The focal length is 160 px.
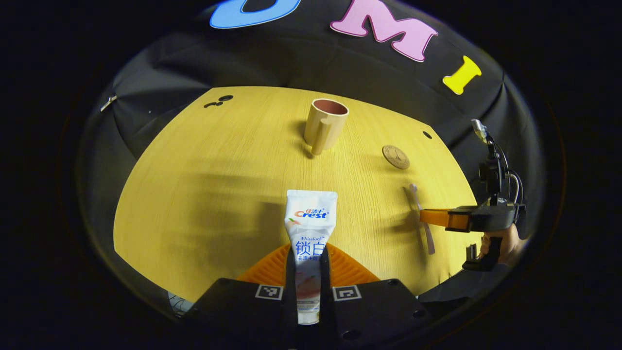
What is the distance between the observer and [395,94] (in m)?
0.482

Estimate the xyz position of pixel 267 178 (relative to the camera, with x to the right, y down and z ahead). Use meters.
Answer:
(-0.075, 0.000, 0.263)

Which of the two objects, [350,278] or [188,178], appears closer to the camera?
[350,278]

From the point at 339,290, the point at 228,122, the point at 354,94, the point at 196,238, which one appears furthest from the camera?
the point at 354,94

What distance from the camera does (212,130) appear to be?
313 mm

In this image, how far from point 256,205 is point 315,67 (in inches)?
20.71

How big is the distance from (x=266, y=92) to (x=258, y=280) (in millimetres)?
606

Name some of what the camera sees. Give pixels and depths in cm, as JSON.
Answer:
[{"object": "toothpaste", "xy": [309, 228], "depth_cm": 12.4}, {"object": "cup", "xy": [325, 125], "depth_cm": 24.0}, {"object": "desktop", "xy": [204, 184], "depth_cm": 22.9}]

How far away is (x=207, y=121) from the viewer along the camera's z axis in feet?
1.081

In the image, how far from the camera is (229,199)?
0.742ft

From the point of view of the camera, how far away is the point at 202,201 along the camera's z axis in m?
0.211

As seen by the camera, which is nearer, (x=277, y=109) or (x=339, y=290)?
(x=339, y=290)

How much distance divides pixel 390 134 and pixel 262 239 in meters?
0.494

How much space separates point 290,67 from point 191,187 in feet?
1.700

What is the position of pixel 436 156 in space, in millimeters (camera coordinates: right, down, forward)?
(488, -99, 455)

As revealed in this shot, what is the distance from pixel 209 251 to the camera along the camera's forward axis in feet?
0.554

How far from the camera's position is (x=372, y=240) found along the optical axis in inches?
8.99

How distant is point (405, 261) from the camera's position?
21.0 centimetres
